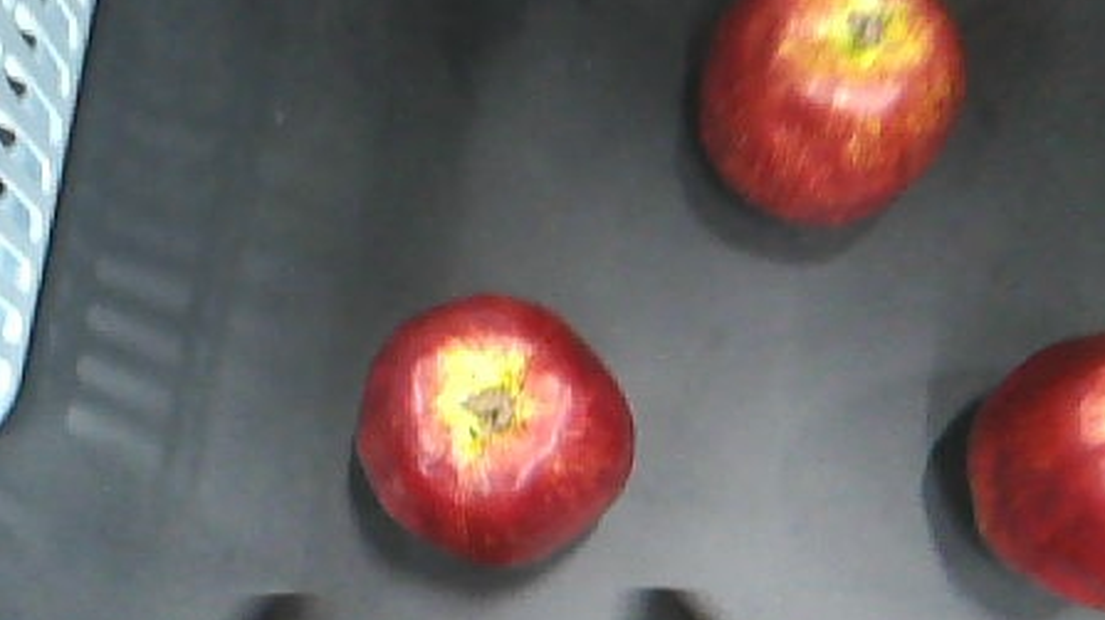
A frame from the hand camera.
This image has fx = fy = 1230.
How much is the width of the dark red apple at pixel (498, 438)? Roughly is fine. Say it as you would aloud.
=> Seven centimetres
